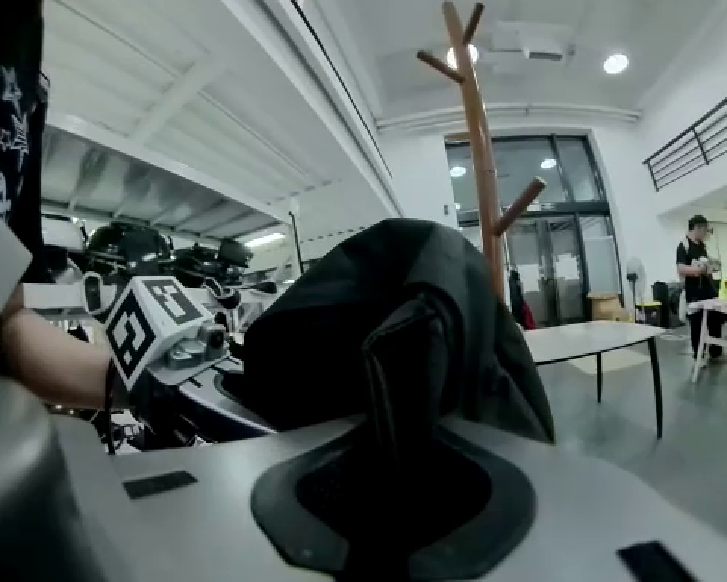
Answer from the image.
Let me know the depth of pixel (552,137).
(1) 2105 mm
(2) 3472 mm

2

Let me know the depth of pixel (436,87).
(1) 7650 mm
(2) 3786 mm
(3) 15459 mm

2

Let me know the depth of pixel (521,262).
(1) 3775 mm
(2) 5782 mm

1

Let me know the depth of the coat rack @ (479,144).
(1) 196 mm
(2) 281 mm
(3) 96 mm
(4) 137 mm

2

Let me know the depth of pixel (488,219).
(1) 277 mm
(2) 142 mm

1

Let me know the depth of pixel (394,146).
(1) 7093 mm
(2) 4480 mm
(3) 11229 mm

2

